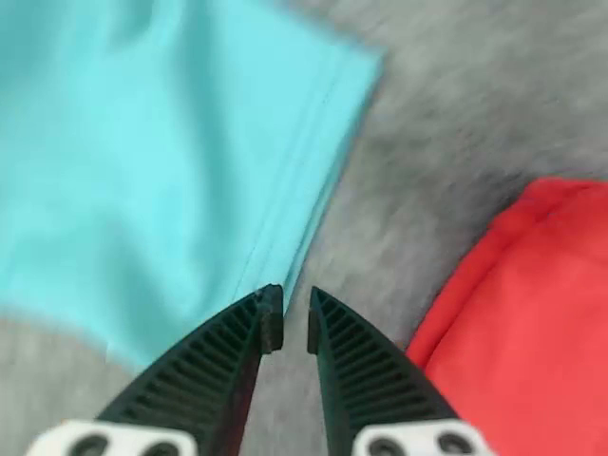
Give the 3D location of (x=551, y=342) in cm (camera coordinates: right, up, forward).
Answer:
(10.6, -5.1, 19.2)

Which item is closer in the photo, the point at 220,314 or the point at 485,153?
the point at 220,314

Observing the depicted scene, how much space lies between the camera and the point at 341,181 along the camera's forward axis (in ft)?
0.61

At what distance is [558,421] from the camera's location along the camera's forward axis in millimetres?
208

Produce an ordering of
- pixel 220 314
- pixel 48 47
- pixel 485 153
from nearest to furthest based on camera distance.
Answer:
pixel 220 314 < pixel 48 47 < pixel 485 153

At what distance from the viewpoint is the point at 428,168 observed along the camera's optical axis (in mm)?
189

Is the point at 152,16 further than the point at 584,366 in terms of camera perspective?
No

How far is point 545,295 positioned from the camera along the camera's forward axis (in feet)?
0.59

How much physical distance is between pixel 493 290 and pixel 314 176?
3.52 inches

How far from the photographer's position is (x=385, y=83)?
0.18 m

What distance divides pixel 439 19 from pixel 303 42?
0.06 m

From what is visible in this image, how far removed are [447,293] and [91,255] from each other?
15.8cm

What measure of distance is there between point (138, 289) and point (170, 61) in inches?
3.81

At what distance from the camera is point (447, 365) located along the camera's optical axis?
19.5 cm

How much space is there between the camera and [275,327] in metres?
0.12

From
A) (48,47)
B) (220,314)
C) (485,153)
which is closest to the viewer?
(220,314)

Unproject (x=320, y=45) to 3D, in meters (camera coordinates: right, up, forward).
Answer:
(0.003, 0.073, 0.171)

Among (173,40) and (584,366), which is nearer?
(173,40)

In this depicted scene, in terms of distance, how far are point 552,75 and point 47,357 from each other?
0.25 metres

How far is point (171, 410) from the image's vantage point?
0.266 feet

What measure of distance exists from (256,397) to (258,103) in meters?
0.14

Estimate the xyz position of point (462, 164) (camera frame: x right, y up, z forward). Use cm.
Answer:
(6.6, 2.8, 19.0)

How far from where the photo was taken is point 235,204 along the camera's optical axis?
0.18m
